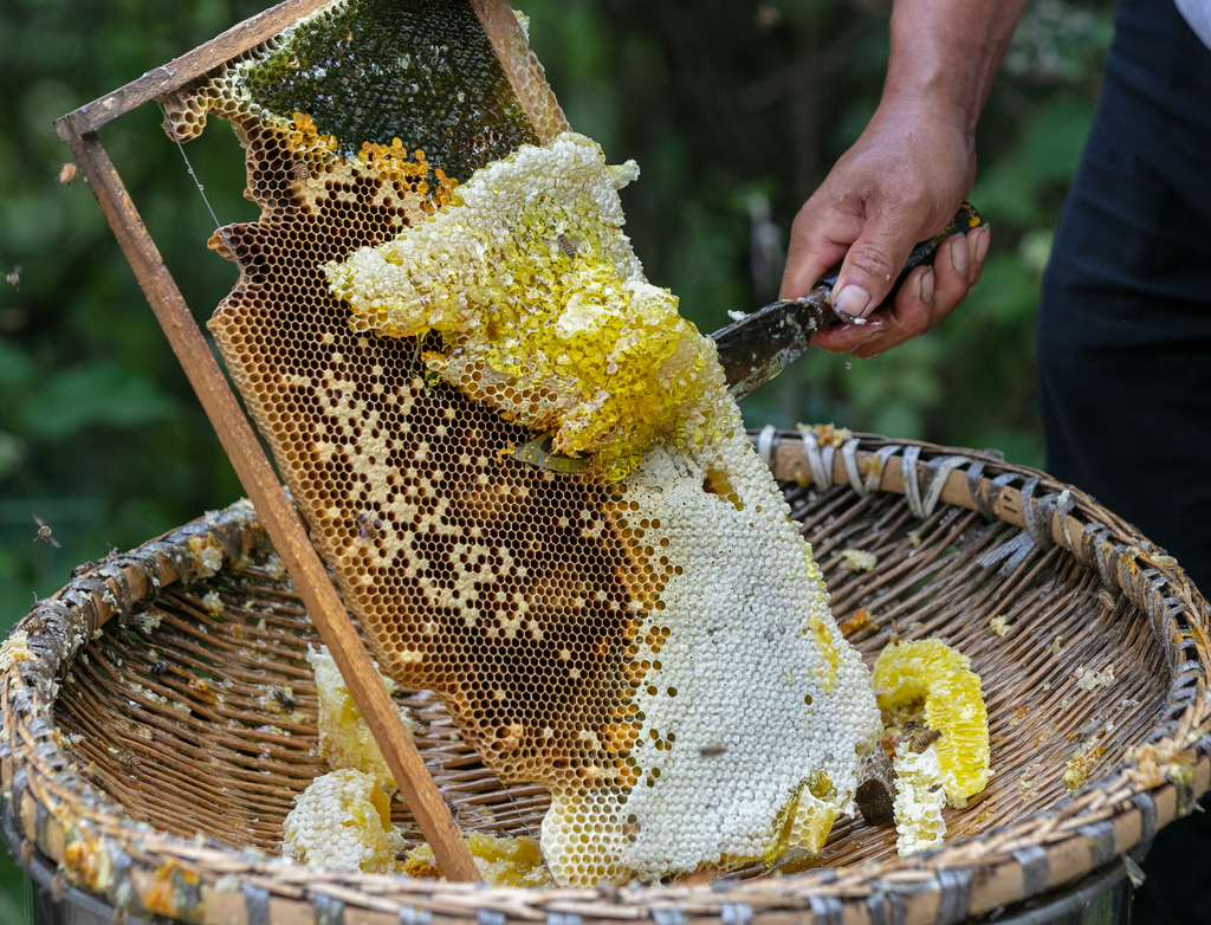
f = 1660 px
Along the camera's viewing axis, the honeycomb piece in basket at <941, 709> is 0.891 m out.
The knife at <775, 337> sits 0.879 m from the camera.
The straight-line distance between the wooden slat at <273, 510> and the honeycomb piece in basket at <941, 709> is 0.376 m.
